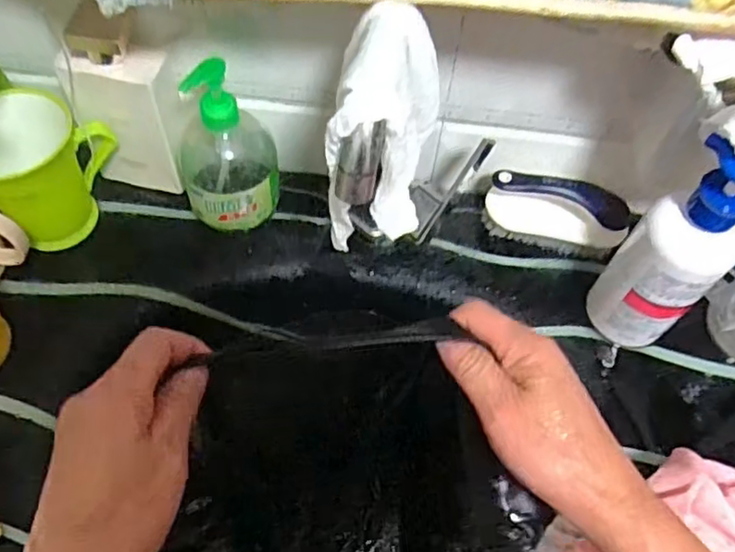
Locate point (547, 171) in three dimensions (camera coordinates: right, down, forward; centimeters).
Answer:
(17.1, -9.9, 61.0)

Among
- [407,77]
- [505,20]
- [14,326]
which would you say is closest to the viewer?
[407,77]

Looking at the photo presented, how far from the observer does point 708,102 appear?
16.51 inches

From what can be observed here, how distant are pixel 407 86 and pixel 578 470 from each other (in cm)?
23.7

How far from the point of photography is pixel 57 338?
1.848 feet

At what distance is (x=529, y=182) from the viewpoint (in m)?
0.577

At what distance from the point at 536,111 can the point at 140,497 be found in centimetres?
44.5

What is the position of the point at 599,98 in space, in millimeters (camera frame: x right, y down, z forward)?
(194, -148, 536)

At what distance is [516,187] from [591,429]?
0.998 ft

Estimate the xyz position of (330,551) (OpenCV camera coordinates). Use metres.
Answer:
(-0.029, 0.217, 0.506)

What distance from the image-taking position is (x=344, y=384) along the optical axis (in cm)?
55.0

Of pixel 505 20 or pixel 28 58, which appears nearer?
pixel 505 20

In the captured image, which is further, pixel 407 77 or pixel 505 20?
pixel 505 20

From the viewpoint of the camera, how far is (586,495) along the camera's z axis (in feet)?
1.015

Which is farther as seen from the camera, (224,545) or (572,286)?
(572,286)

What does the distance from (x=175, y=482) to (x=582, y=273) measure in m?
0.431

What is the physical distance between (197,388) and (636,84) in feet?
1.335

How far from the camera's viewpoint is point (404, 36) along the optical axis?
38.1 cm

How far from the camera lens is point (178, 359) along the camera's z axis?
1.129ft

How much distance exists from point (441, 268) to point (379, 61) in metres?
0.269

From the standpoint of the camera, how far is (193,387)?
34.0 cm

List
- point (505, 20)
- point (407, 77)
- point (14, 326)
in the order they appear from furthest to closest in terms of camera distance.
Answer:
point (14, 326), point (505, 20), point (407, 77)

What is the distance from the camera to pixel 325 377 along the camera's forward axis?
55.7 cm
